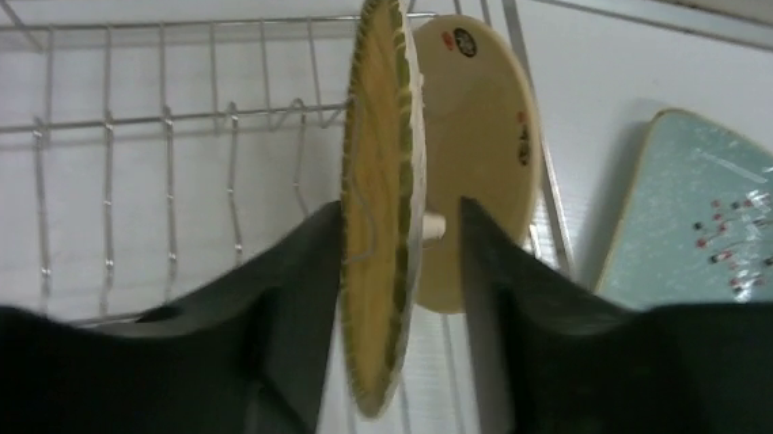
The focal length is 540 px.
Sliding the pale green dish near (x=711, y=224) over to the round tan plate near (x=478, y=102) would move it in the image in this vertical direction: up.
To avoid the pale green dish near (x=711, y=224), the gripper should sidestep left.
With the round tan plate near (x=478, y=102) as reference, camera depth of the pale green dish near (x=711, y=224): farther.
